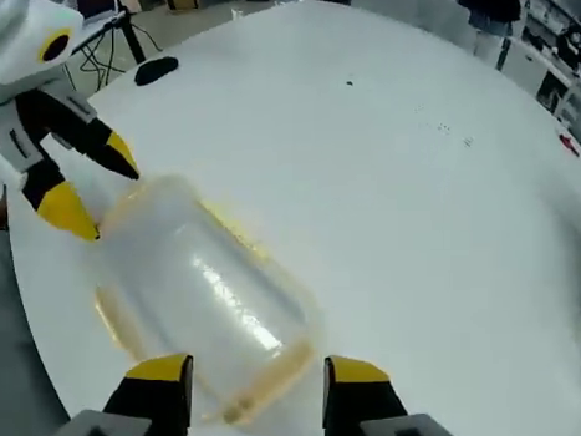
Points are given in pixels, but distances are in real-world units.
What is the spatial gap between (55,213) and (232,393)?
0.190m

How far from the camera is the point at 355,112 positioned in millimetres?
345

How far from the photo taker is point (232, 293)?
0.220m

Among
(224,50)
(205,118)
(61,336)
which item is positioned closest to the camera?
(61,336)

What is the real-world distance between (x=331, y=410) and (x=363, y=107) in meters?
0.372

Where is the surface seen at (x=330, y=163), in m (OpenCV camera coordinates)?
(0.046, -0.062, 0.294)

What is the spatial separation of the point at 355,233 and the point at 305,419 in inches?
6.81

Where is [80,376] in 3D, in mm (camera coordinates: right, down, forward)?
(-208, 164, 165)

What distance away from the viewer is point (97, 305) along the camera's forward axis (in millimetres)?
207

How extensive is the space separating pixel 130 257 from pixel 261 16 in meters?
0.762

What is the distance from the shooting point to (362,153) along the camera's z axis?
0.302 metres

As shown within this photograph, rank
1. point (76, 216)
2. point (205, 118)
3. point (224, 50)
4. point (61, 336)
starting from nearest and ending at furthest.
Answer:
point (76, 216), point (61, 336), point (205, 118), point (224, 50)

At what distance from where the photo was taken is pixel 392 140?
316mm

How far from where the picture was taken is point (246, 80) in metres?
0.398

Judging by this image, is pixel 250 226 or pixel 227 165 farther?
pixel 227 165

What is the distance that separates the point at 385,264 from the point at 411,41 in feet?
2.080

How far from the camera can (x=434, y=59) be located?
47.7 cm

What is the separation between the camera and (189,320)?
0.206 meters

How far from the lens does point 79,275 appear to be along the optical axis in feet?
0.733

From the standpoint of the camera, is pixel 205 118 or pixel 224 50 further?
pixel 224 50

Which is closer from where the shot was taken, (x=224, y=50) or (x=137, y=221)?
(x=137, y=221)

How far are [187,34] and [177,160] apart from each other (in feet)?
10.197

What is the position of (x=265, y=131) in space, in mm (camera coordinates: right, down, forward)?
(-30, -112, 325)
